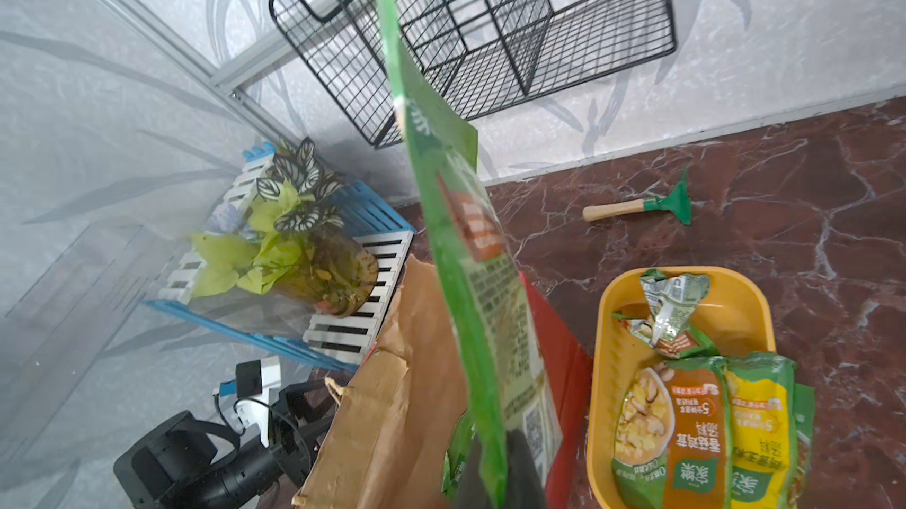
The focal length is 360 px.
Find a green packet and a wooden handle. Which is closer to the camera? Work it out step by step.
Green packet: at (673, 432), depth ~ 34.8 cm
Wooden handle: at (598, 212), depth ~ 55.0 cm
Comparison: 34.8 < 55.0
Answer: green packet
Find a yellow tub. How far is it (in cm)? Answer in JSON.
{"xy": [733, 313], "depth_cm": 40.8}
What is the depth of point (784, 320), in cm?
38.8
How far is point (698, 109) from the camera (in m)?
0.552
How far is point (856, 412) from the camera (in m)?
0.328
